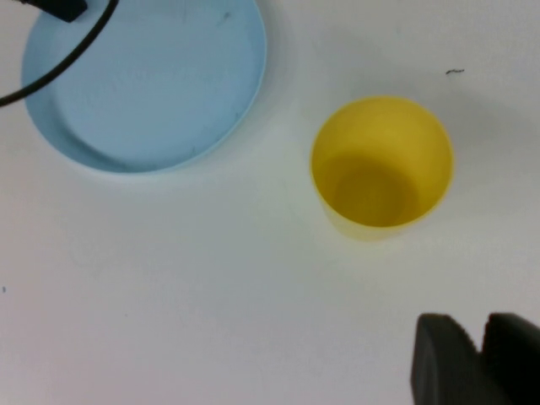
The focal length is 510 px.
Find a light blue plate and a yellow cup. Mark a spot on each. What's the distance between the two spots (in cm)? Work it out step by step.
Light blue plate: pixel (143, 80), depth ≈ 41.4 cm
Yellow cup: pixel (381, 164), depth ≈ 35.9 cm
Offset in the image plane ≈ 19.4 cm
Depth offset = 41.4 - 35.9 = 5.5 cm
Distance = sqrt(offset in the image plane^2 + depth offset^2) = sqrt(19.4^2 + 5.5^2) = 20.2 cm
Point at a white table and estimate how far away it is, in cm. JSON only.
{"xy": [169, 286], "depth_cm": 37.4}
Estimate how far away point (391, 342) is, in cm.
34.9
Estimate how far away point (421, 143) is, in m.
0.314
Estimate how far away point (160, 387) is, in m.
0.357
